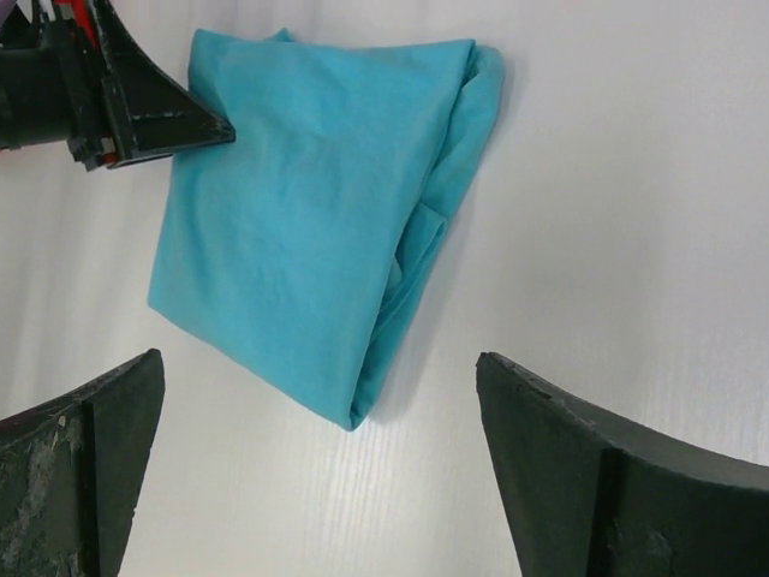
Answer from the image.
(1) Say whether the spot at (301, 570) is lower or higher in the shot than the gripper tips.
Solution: lower
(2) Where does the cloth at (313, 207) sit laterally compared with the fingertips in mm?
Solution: left by 8
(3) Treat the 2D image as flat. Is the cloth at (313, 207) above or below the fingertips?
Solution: above
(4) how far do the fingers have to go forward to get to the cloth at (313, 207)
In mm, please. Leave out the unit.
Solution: 161
